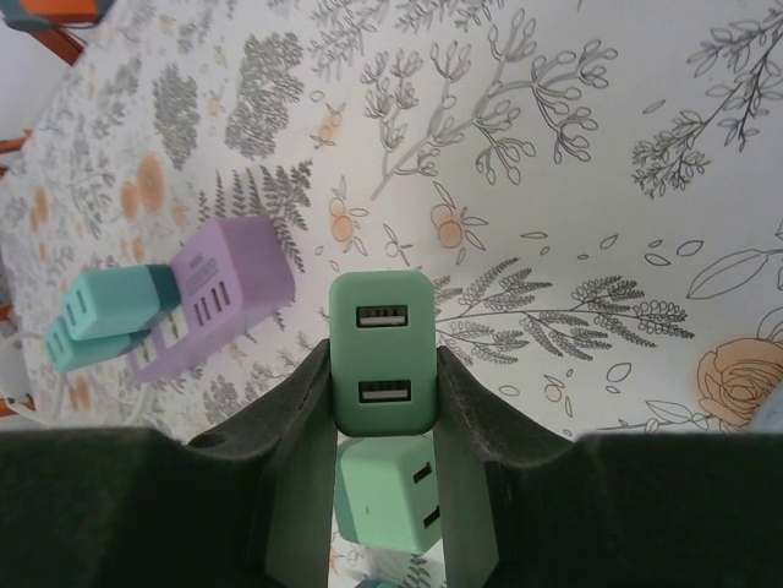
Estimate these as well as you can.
Prompt: Suppose the lens faces north horizontally: is the purple socket strip more to the west or east of the image centre?
Response: west

Prompt: If the purple socket strip were slid straight up to the top edge of the photo, would it still be in the right half?
Response: no

